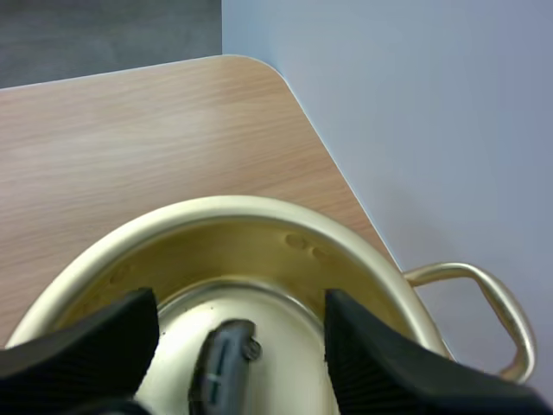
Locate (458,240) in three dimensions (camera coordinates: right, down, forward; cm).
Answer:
(9.4, 1.6, 17.5)

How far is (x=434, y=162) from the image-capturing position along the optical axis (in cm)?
17.4

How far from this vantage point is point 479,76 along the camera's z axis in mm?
137

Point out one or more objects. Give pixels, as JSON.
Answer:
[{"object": "small grey car", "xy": [223, 367]}]

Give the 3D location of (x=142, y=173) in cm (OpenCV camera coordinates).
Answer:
(-9.4, -2.6, 23.1)

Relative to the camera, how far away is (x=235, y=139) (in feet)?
0.845

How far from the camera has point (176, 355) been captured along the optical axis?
17.8 centimetres

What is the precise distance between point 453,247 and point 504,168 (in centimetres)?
5.5

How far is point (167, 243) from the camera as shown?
0.472ft

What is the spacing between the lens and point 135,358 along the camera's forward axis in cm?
10.6

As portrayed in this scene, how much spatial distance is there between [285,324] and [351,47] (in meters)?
0.172

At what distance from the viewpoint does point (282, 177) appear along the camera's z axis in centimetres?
24.8

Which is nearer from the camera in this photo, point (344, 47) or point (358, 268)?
point (358, 268)

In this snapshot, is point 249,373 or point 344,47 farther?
point 344,47

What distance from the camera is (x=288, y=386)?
181 mm

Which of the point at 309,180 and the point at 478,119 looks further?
the point at 309,180

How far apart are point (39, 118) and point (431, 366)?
28.3cm

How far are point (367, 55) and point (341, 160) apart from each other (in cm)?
8.0
